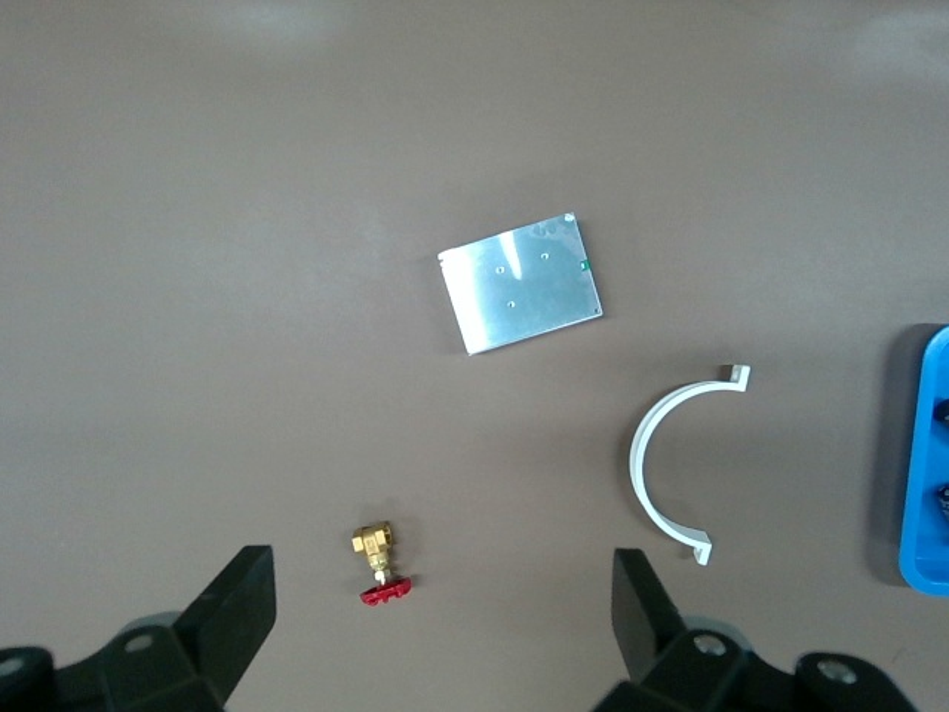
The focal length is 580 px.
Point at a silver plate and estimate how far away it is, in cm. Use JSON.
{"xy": [519, 282], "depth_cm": 52.8}
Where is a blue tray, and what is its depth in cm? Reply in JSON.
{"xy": [924, 548], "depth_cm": 56.5}
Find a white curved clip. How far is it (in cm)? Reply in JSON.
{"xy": [693, 537], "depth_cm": 55.7}
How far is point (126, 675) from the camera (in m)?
0.097
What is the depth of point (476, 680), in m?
0.607
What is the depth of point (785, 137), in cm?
54.4
